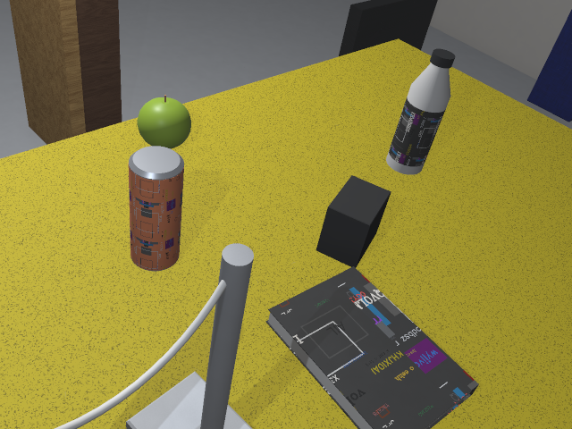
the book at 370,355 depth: 22 inches.
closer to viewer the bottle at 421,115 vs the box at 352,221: The box.
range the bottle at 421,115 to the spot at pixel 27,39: 69 inches.
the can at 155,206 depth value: 22 inches.
